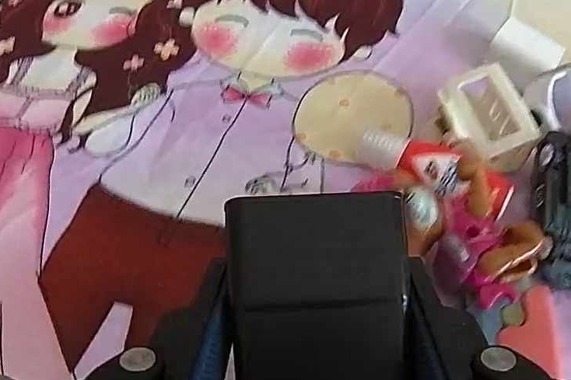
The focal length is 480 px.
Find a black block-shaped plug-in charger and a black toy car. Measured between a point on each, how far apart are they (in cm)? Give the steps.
Black block-shaped plug-in charger: pixel (315, 267), depth ~ 9.9 cm
Black toy car: pixel (566, 197), depth ~ 19.1 cm
Gap across the image ~ 11.3 cm
Depth gap = 19.1 - 9.9 = 9.2 cm
Distance = sqrt(gap across the image**2 + depth gap**2) = sqrt(11.3**2 + 9.2**2) = 14.6 cm
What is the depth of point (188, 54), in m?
0.26
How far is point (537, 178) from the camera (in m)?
0.21
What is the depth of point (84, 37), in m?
0.26
